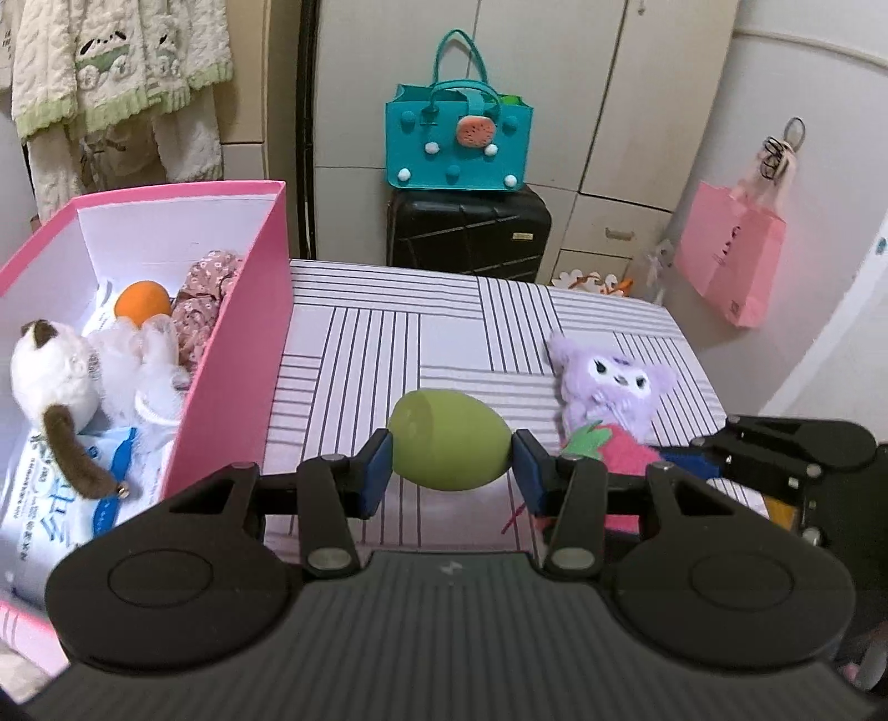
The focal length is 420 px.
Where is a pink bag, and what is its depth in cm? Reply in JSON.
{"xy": [732, 239], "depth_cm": 74.6}
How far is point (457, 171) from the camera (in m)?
0.784
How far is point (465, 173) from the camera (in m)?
0.789
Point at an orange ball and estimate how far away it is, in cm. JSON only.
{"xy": [146, 299], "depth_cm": 22.1}
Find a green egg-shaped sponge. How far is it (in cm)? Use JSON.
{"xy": [451, 444], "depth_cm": 13.6}
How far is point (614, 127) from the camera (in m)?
0.882
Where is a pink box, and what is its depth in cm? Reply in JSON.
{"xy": [140, 234], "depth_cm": 24.9}
